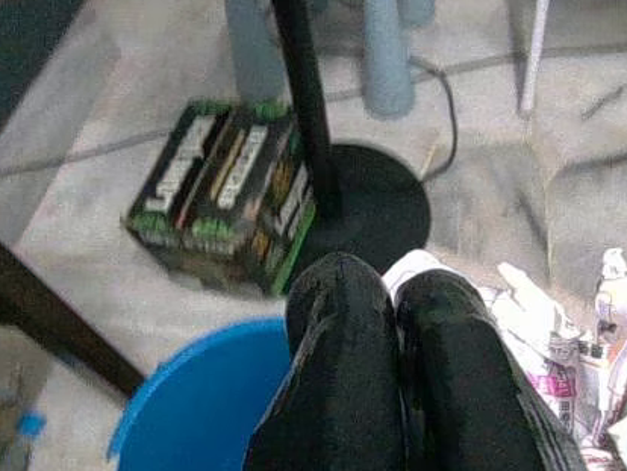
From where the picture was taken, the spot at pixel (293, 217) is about 832 millimeters away.
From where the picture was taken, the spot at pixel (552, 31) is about 1061 millimeters away.
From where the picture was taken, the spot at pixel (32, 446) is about 811 millimeters away.
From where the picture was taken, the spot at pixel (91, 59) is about 1224 millimeters away.
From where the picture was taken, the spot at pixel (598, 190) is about 868 millimeters away.
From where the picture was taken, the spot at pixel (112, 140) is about 1086 millimeters away.
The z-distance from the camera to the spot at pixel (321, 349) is 69 millimeters.
